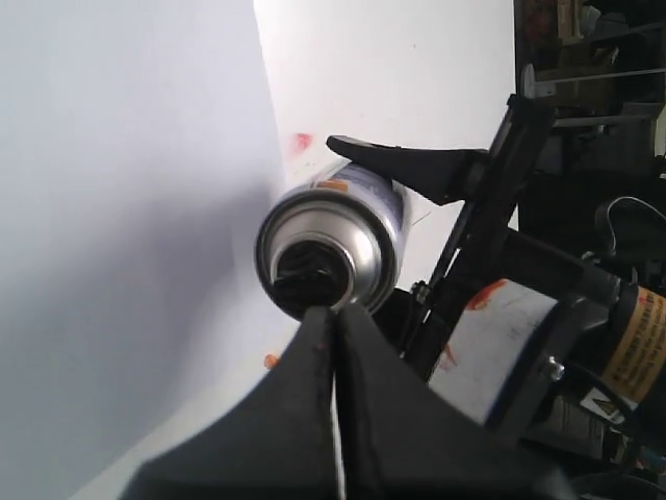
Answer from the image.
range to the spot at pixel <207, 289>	11 in
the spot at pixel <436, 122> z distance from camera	20 in
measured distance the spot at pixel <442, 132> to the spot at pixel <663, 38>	126 in
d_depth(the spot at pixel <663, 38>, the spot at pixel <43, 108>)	109 in
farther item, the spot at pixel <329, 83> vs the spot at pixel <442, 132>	the spot at pixel <442, 132>
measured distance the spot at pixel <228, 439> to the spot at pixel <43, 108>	8 in
